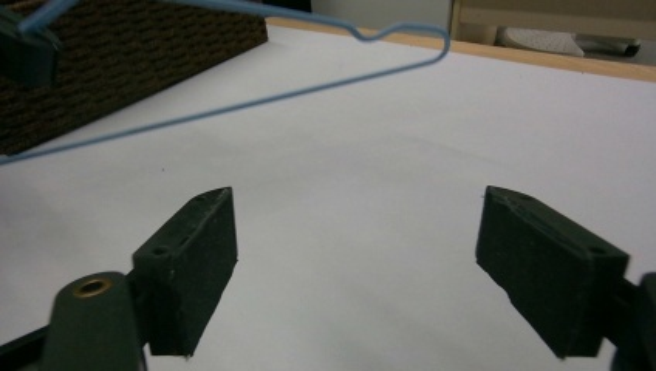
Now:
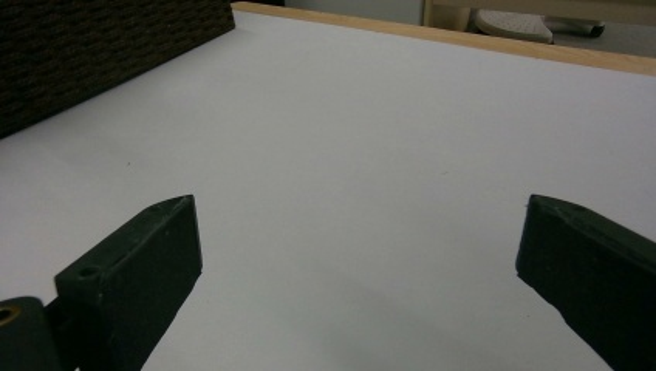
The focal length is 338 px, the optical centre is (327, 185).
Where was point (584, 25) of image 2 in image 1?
[617, 44]
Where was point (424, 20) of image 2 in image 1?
[452, 34]
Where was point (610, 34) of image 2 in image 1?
[648, 55]
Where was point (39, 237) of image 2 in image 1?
[75, 239]
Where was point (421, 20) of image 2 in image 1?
[449, 33]
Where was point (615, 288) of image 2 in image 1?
on the gripper
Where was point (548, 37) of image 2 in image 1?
[579, 55]
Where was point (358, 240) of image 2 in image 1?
[399, 255]
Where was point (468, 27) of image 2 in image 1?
[495, 42]
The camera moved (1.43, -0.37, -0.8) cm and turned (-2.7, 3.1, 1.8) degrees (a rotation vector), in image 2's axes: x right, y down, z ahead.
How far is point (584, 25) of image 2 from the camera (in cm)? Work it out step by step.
Same point in image 1: (617, 44)
Lens distortion: small
Without the rotation = (617, 44) rotated by (2.7, -3.1, -1.8) degrees = (588, 23)
Disparity in x = 588 − 584 = 4 px, too small to triangulate
Depth ≈ 153.9 cm
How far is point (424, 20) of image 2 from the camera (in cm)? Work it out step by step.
Same point in image 1: (452, 34)
Lens distortion: small
Without the rotation = (452, 34) rotated by (2.7, -3.1, -1.8) degrees = (429, 14)
Disparity in y = 14 − 20 = -6 px, too small to triangulate
Depth ≈ 135.1 cm
